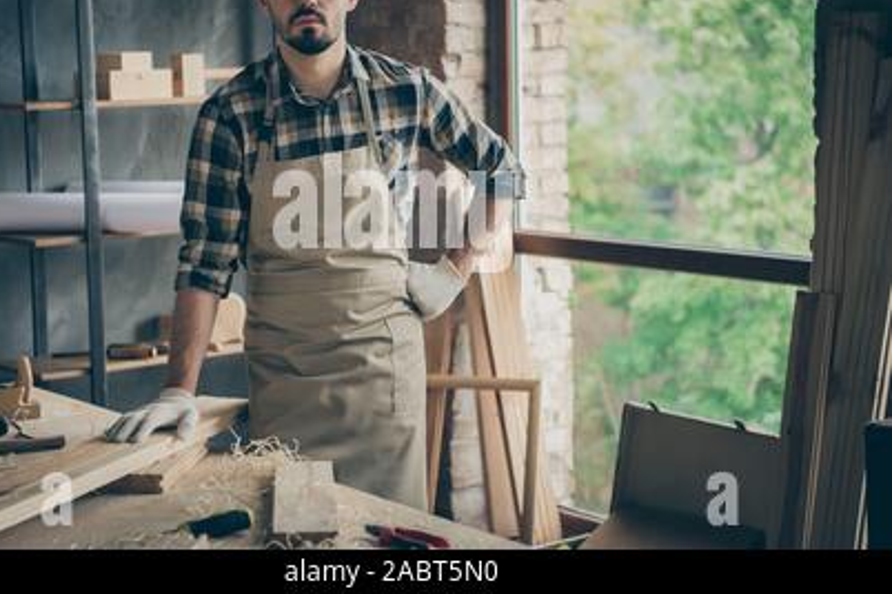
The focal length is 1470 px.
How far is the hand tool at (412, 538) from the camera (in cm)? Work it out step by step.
Opposite edges: (367, 533), (449, 542)
Physical size parallel to the image plane ≈ 12.6 cm
Size in the image = √((449 − 367)² + (542 − 533)²) = 82 px
Depth = focal length × physical size ÷ size in the image = 1470 × 12.6 ÷ 82 = 225.9 cm
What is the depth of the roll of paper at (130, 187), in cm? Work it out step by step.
Opposite edges: (65, 185), (183, 185)
Physical size parallel to the image plane ≈ 35.4 cm
Size in the image = 183 − 65 = 118 px
Depth = focal length × physical size ÷ size in the image = 1470 × 35.4 ÷ 118 = 441.0 cm
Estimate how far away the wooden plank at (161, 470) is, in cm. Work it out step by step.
Opposite edges: (101, 492), (205, 444)
Physical size parallel to the image plane ≈ 19.6 cm
Size in the image = √((205 − 101)² + (492 − 444)²) = 115 px
Depth = focal length × physical size ÷ size in the image = 1470 × 19.6 ÷ 115 = 250.5 cm
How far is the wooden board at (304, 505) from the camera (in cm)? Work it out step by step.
Opposite edges: (304, 460), (304, 539)
Physical size parallel to the image plane ≈ 12.8 cm
Size in the image = 539 − 460 = 79 px
Depth = focal length × physical size ÷ size in the image = 1470 × 12.8 ÷ 79 = 238.2 cm
